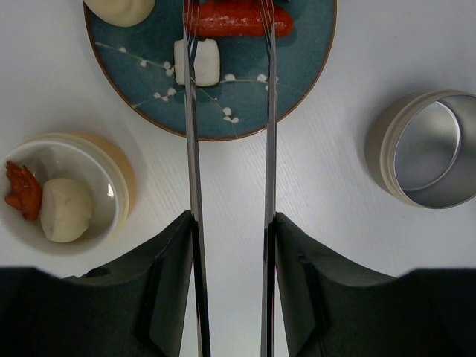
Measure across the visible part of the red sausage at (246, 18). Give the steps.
Actual span ≈ 9.4 cm
Opposite edges: (184, 18), (291, 18)
Span in the image = 291 - 184 = 107 px
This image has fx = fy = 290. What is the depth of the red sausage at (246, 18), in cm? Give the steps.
Depth = focal length · actual span / span in the image = 290 · 9.4 / 107 = 25.5 cm
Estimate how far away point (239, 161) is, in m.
0.311
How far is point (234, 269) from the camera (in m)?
0.344
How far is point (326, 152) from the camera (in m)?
0.315
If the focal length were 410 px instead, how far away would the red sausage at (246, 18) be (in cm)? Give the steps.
Depth = focal length · actual span / span in the image = 410 · 9.4 / 107 = 36.0 cm
